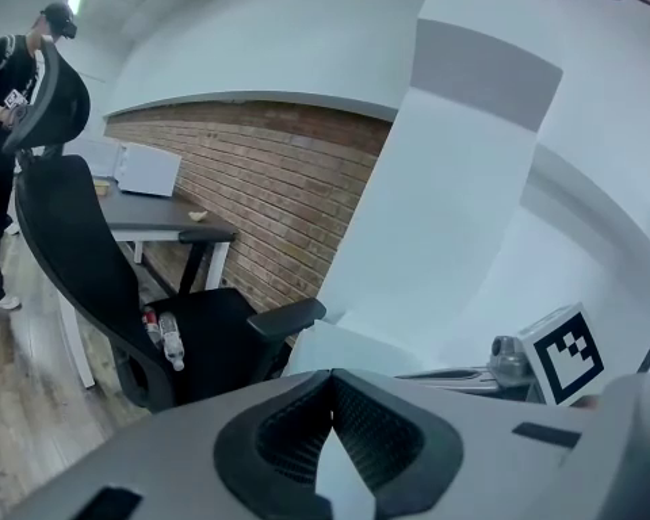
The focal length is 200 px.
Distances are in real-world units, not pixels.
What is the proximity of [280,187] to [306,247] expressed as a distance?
1.021 ft

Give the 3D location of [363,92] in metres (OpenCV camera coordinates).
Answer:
(0.136, -0.597, 0.614)

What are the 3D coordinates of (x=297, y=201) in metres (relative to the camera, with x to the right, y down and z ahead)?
(-0.122, -0.262, 0.888)

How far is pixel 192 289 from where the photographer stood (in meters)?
1.156

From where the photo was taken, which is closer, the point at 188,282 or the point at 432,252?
the point at 432,252

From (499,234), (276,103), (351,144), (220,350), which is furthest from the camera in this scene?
(276,103)

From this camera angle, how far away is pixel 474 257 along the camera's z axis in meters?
0.473

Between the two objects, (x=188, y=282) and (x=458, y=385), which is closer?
(x=458, y=385)

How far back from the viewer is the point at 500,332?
44.6 centimetres

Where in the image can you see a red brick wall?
[282, 186]

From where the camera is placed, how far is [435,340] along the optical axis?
0.516 metres

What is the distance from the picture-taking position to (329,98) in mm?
679

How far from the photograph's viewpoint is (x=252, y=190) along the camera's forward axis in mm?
984

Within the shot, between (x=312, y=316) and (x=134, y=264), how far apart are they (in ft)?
6.284

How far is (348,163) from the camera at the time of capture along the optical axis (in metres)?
0.792

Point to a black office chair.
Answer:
(94, 268)

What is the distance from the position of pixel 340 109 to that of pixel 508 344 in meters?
0.918

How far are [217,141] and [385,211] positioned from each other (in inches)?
44.89

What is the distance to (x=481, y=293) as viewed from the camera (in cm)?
46.7
